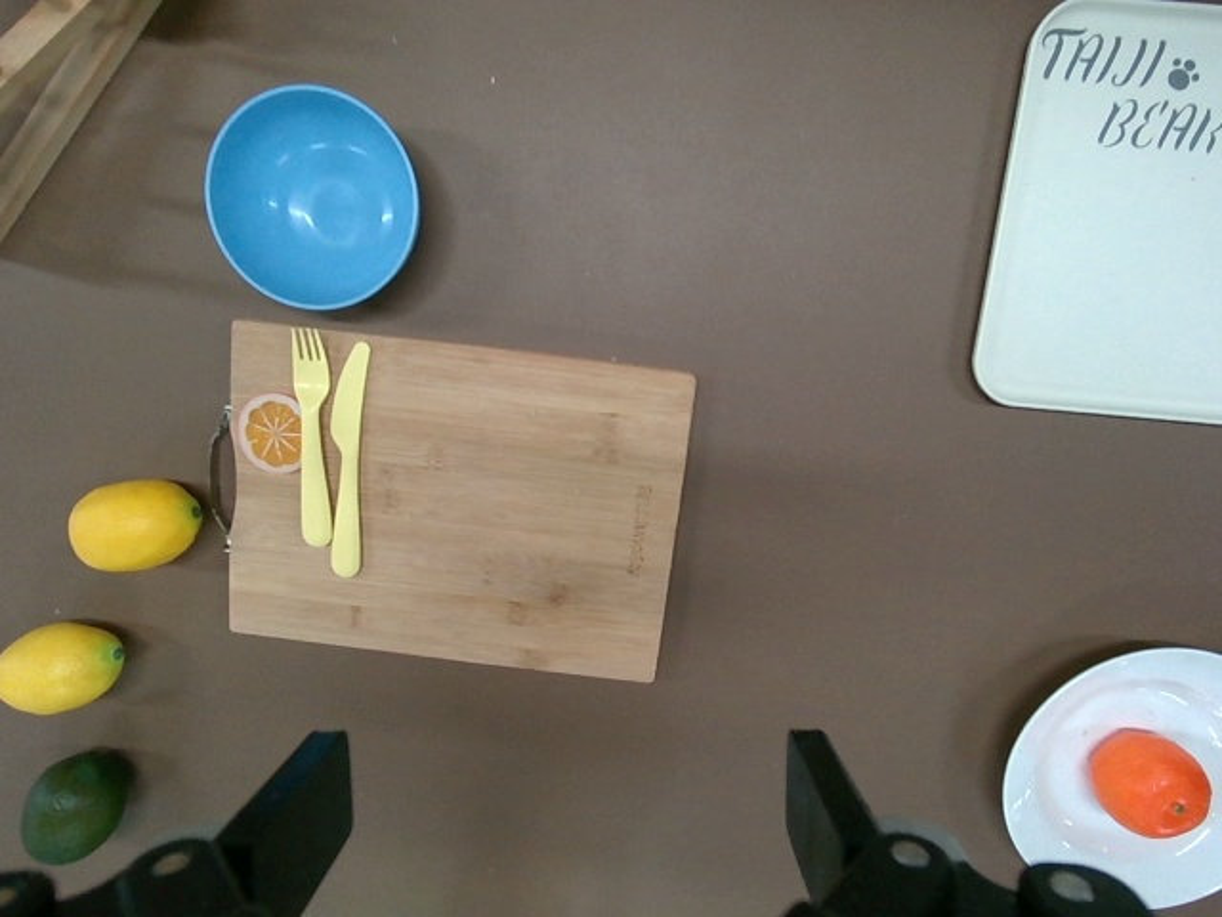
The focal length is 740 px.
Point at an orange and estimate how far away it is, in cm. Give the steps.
Position in the image: (1148, 782)
Edges: (1114, 819), (1183, 750)
Apparent size = √((1183 - 1114)² + (819 - 750)²) = 98 px
Physical size ≈ 7.2 cm
Distance from the camera = focal length × physical size / apparent size = 740 × 7.2 / 98 = 54.4 cm
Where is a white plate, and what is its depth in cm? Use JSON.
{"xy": [1165, 692], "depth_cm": 56.9}
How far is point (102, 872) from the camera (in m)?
0.63
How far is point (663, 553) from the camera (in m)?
0.55
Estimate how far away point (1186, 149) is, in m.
0.50
